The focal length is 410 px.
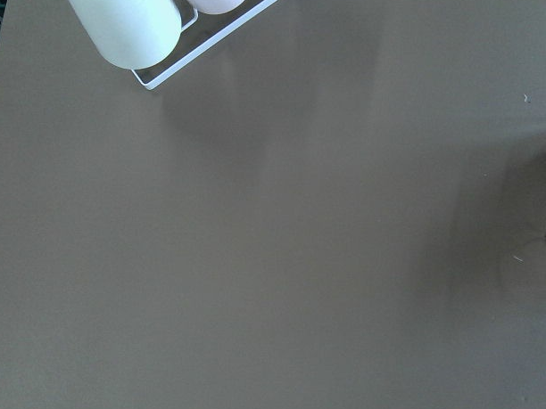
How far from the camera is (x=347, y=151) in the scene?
426 mm

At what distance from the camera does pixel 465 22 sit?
431 mm

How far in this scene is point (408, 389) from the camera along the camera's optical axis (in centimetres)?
41.0

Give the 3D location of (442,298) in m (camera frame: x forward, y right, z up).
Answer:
(0.415, 0.171, -0.094)

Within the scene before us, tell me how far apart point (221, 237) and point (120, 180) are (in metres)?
0.12

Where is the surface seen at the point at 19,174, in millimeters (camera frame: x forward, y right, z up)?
(432, -263, 31)

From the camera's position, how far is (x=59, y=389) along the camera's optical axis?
1.370ft

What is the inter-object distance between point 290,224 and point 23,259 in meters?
0.28

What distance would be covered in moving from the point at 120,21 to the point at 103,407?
0.36m

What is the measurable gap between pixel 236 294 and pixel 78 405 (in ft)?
0.64

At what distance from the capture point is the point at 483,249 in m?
0.42

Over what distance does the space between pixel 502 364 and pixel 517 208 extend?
15.7 cm

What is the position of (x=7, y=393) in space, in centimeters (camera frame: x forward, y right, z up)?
(41.8, -27.0, -19.3)

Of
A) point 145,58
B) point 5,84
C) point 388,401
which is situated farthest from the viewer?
point 5,84

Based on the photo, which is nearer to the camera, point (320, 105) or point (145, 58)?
point (145, 58)

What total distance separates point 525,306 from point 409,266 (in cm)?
12.2

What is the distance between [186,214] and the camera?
42.6 cm

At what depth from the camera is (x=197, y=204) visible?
426 millimetres

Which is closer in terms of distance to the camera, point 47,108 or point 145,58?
point 145,58

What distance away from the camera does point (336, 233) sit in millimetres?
421

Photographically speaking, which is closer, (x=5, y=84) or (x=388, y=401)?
(x=388, y=401)

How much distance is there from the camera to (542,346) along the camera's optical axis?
1.346ft

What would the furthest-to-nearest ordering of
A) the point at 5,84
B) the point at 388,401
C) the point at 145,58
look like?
the point at 5,84
the point at 388,401
the point at 145,58
